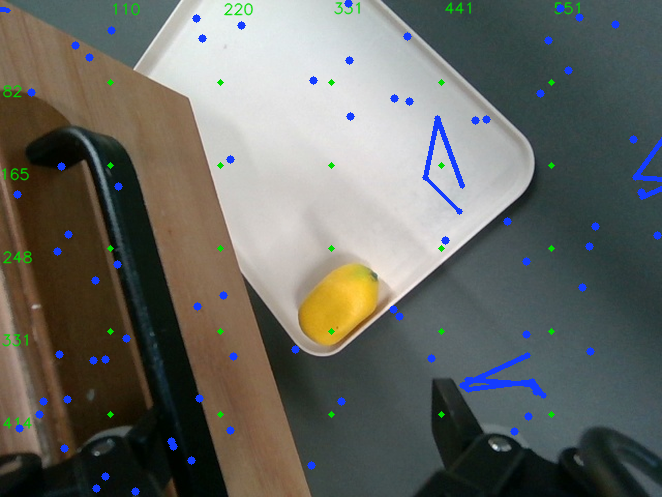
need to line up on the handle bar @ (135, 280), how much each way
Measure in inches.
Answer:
You'd go 1.9 in left and 1.9 in up.
